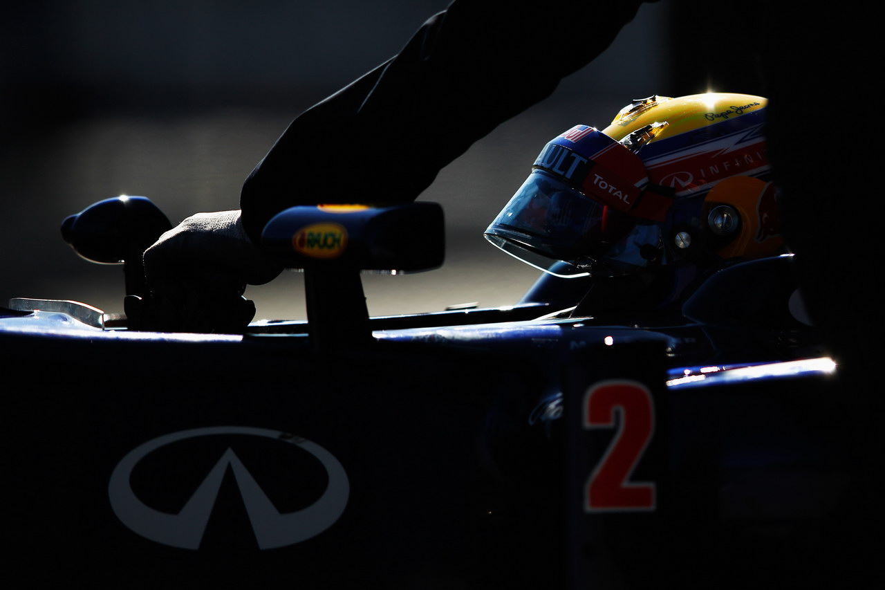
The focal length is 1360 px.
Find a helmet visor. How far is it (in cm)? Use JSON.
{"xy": [558, 227], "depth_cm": 148.9}
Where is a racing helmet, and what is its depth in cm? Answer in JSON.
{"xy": [647, 191], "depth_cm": 146.7}
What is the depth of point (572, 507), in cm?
86.4
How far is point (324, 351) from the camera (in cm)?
96.3
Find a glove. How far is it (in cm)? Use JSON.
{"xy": [201, 277], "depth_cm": 115.7}
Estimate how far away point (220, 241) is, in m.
1.12
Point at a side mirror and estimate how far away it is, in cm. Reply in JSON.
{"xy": [117, 235], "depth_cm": 129.8}
